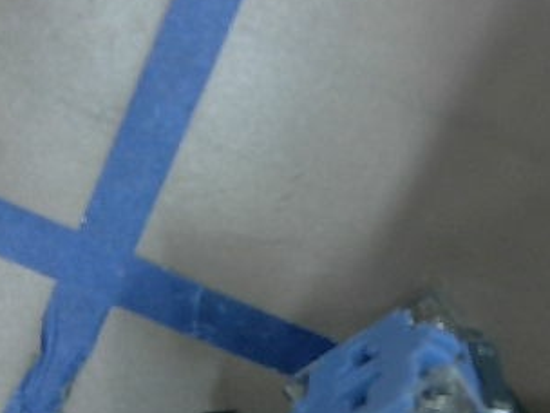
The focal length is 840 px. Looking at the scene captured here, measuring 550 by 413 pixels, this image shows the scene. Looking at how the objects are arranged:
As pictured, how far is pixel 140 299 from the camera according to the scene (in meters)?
0.148

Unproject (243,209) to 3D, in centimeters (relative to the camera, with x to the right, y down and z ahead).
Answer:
(-0.5, 0.0, 14.1)

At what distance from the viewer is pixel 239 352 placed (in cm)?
15.1

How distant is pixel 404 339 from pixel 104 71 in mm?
64

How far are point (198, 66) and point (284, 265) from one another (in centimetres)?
3.7

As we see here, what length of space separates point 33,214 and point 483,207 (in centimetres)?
7.5

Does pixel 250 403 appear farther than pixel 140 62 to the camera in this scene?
Yes

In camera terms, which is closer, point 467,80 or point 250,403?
point 467,80

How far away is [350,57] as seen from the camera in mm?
131

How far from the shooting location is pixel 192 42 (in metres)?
0.132

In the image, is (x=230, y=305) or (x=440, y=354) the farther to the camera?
(x=230, y=305)

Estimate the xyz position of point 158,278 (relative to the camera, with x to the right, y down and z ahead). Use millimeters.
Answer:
(-20, 12, 147)

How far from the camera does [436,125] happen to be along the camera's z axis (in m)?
0.134

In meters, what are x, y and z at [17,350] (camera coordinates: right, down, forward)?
(-0.045, 0.025, 0.153)

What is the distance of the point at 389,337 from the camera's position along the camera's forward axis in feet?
0.453

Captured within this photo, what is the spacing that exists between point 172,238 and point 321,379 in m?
0.034

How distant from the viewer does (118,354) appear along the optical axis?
0.152m

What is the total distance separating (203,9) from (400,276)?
55mm

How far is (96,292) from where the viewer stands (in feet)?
0.487

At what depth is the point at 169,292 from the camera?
5.81 inches

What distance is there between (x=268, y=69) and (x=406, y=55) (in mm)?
22
